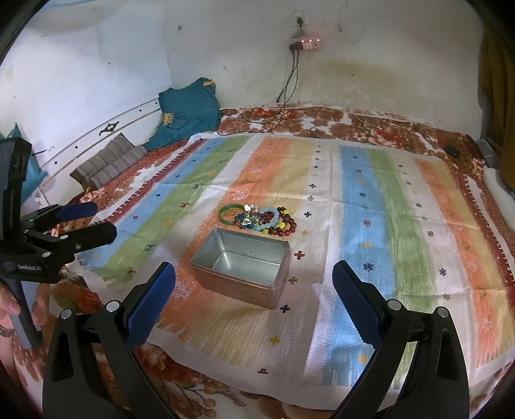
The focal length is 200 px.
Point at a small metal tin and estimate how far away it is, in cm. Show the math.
Location: (244, 267)
Edge pixels: (230, 296), (249, 234)
Span in pixels = √((249 − 230)² + (296 − 234)²) = 65 px
Actual span ≈ 11.1 cm
Distance = focal length × actual span / span in pixels = 200 × 11.1 / 65 = 34.2 cm
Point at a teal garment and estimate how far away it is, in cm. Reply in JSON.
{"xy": [190, 109], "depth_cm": 102.3}
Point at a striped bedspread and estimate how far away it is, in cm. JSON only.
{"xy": [410, 223], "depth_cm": 38.1}
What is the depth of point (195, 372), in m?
0.192
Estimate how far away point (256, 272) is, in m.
0.344
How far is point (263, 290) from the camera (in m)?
0.257
